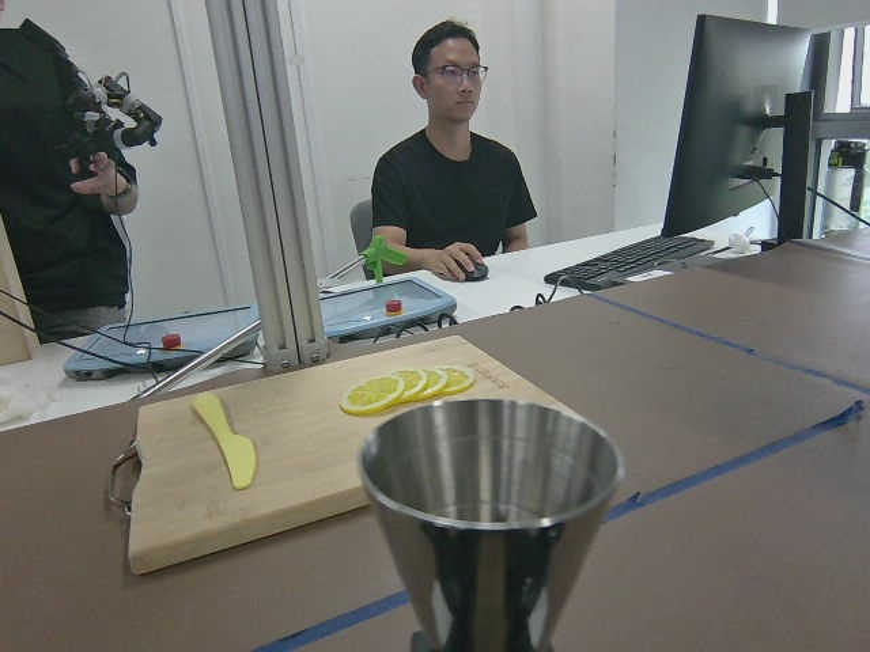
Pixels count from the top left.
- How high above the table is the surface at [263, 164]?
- The surface at [263, 164] is 216 mm above the table.
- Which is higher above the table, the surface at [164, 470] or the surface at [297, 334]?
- The one that's higher is the surface at [297, 334].
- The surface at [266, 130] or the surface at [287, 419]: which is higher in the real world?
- The one that's higher is the surface at [266, 130].
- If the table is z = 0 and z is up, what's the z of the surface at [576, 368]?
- The surface at [576, 368] is 0 mm above the table.
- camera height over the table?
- The camera is 256 mm above the table.
